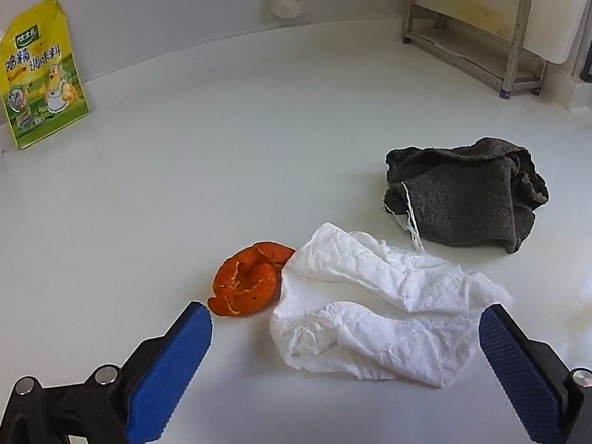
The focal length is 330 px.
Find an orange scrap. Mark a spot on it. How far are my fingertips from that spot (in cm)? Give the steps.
Where the fingertips would meet: pixel (345, 299), depth ~ 13.1 cm
Orange scrap: pixel (247, 279), depth ~ 15.4 cm
Forward = object depth - fingertip depth = 15.4 - 13.1 = 2.3 cm
Right of the fingertips ~ -4.7 cm
Down from the fingertips ~ -0.3 cm
Distance = sqrt(forward**2 + right**2 + down**2) = sqrt(2.3**2 + (-4.7)**2 + (-0.3)**2) = 5.2 cm
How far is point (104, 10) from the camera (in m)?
0.28
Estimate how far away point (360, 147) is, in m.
0.27
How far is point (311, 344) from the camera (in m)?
0.14
